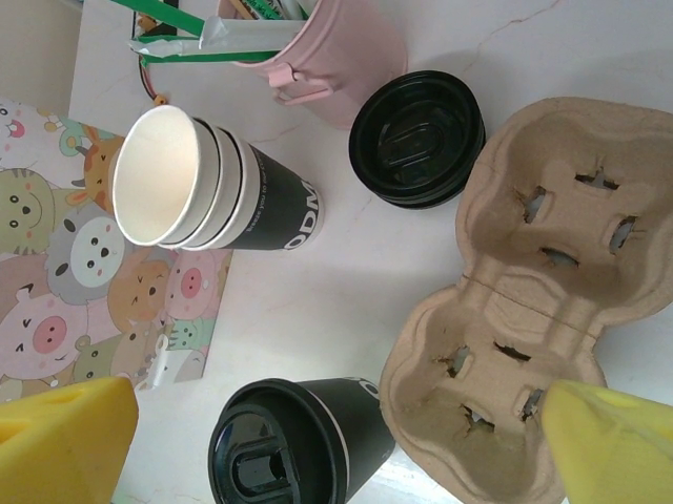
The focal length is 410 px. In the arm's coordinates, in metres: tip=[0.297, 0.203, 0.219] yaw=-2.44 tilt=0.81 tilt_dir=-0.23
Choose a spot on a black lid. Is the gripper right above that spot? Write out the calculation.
Black lid: at (252, 462)
Where the gripper would land: (501, 347)
Offset right in the picture ~ -0.106 m
Offset up in the picture ~ -0.057 m
Picture right, in the arm's axes = (cos(yaw), sin(yaw)) = (cos(-2.44), sin(-2.44)) = (-0.764, -0.645)
Picture up, in the arm's axes = (-sin(yaw), cos(yaw)) = (0.645, -0.764)
Move = offset right * picture right + offset up * picture up = -0.106 * (-0.764, -0.645) + (-0.057) * (0.645, -0.764) = (0.044, 0.112) m
Goal = tip + move = (0.297, 0.203) + (0.044, 0.112) = (0.341, 0.315) m
Length of the move = sqrt(0.044**2 + 0.112**2) = 0.120 m
Lined up (within 0.02 m)? 0.120 >= 0.02, so no
